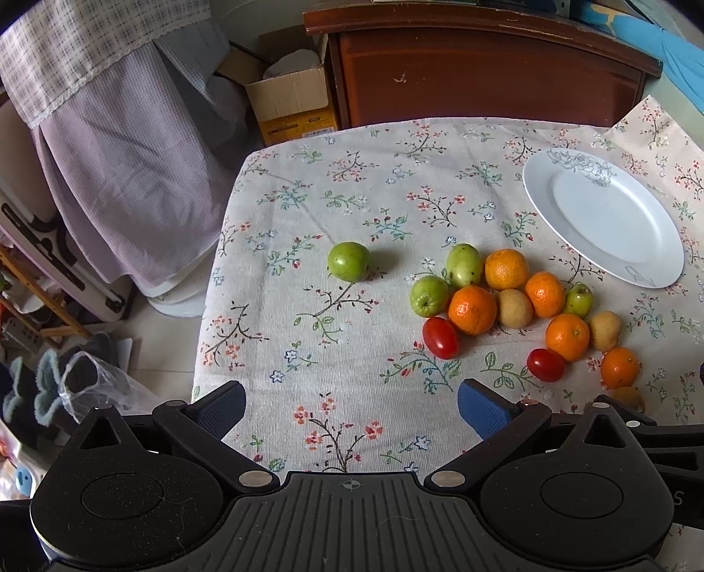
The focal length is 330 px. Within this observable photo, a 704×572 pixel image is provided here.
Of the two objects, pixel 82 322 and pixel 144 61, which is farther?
pixel 82 322

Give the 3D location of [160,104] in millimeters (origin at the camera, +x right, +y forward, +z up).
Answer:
(-263, 330, 272)

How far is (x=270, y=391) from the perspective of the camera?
0.20 m

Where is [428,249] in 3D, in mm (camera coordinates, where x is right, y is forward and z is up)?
(61, 257, 44)

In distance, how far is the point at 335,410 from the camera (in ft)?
0.63

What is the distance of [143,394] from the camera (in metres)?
0.45

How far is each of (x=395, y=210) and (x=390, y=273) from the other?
0.07 metres

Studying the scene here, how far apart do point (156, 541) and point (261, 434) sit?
6.17 inches

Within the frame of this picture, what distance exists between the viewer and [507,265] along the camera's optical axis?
207mm

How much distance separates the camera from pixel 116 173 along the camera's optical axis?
370 millimetres

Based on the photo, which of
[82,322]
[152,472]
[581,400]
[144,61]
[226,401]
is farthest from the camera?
[82,322]

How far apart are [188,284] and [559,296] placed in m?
0.60

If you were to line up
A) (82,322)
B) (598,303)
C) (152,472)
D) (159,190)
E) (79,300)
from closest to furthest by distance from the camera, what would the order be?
(152,472)
(598,303)
(159,190)
(79,300)
(82,322)

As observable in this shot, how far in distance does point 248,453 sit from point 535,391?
18.3cm

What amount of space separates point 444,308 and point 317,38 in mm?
677

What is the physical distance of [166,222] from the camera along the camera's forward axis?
1.536 feet

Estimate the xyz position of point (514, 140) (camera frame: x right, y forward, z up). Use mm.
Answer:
(190, 319, 193)

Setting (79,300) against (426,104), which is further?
(79,300)

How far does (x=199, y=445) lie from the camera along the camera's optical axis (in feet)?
0.23

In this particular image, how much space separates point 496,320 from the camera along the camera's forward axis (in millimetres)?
215

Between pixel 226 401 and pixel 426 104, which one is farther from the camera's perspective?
pixel 426 104

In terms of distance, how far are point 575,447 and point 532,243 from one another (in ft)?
0.75

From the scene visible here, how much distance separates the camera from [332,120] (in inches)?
19.10
